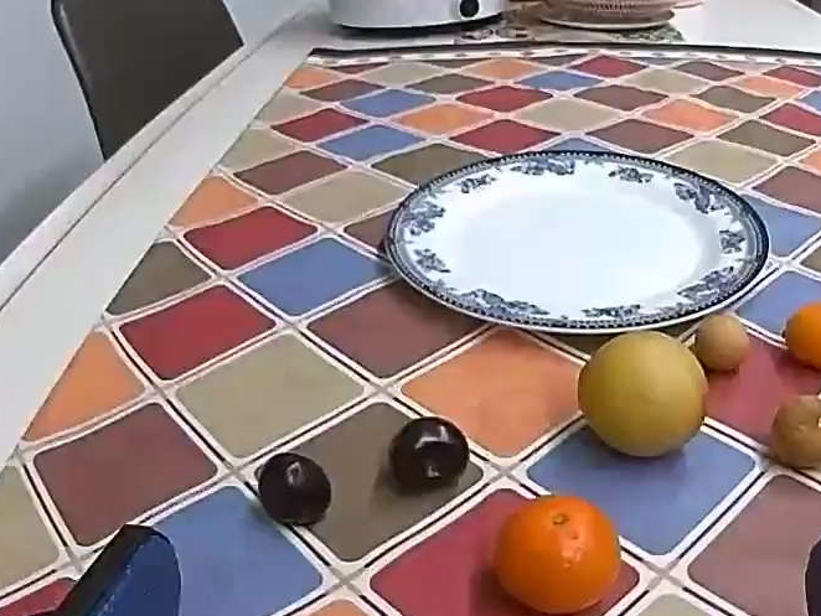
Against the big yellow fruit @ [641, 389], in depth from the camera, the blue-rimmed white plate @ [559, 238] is farther.
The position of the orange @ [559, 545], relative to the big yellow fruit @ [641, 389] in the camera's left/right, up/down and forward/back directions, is 34 mm to the left, 43 mm down and 51 mm back.
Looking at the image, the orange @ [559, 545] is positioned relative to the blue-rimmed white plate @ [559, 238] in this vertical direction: down.
